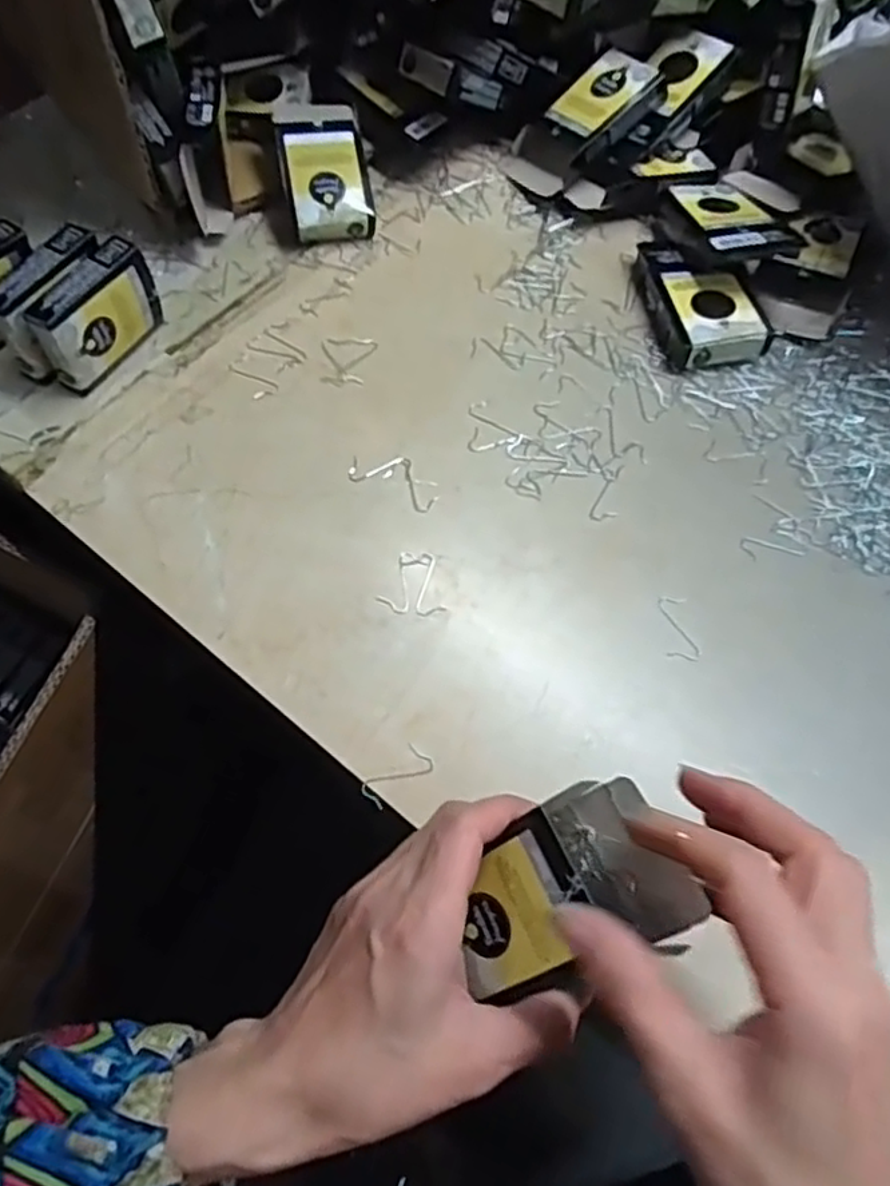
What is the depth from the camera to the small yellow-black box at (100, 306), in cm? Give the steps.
Opposite edges: (44, 361), (146, 263)
Actual span parallel to the image plane ≈ 8.2 cm
Span in the image = √((146 - 44)² + (361 - 263)²) = 141 px
Focal length ≈ 790 px
Distance = focal length × actual span / span in the image = 790 × 8.2 / 141 = 45.9 cm
